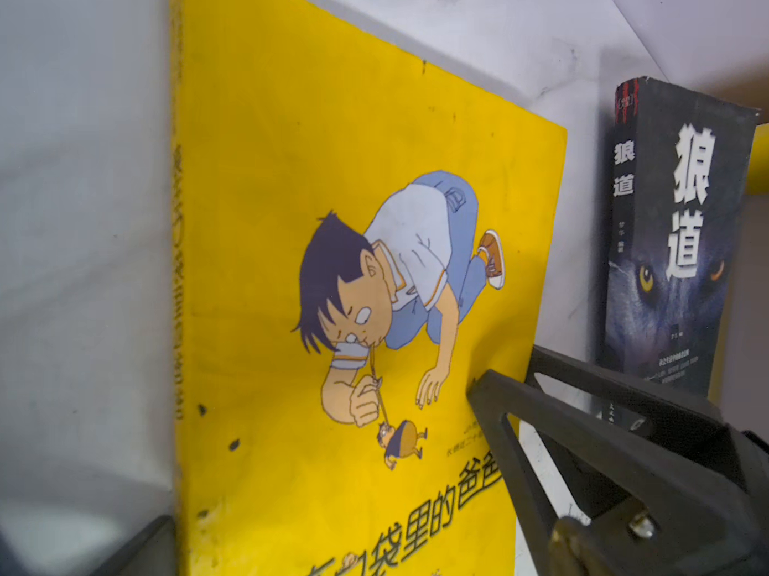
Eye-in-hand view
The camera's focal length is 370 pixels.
> Hit the dark book at pixel x=683, y=134 from its left side, as seen in the image: would it move toward the picture's middle?
no
> If the camera fired its flash, would the yellow cartoon book at pixel x=365, y=185 catch more of that light than the dark book at pixel x=683, y=134?
yes
> If a divider were set up midway between the dark book at pixel x=683, y=134 and the yellow cartoon book at pixel x=365, y=185, which compartment would the dark book at pixel x=683, y=134 end up in, from the camera's view: left or right?
right
> In a depth map where nearer surfaces are rendered brighter, which of the yellow cartoon book at pixel x=365, y=185 or the dark book at pixel x=683, y=134 would appear darker?
the dark book
